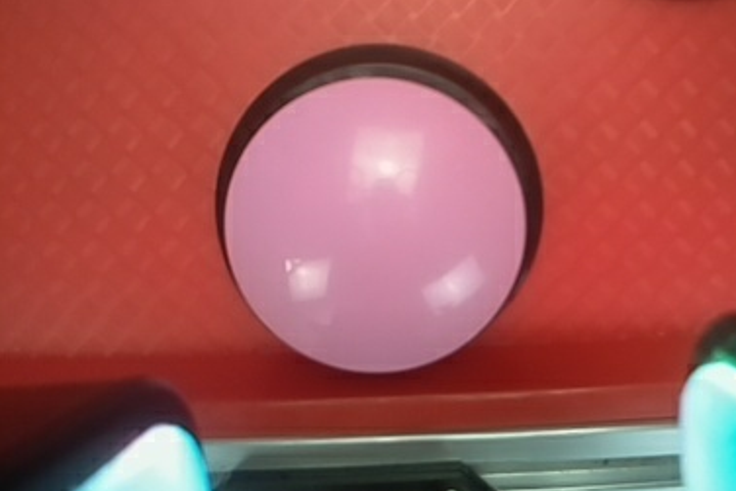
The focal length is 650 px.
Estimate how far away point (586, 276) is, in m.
0.184
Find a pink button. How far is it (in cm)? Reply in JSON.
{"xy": [376, 204], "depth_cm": 14.6}
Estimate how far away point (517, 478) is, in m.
0.182
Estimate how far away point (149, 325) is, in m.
0.180
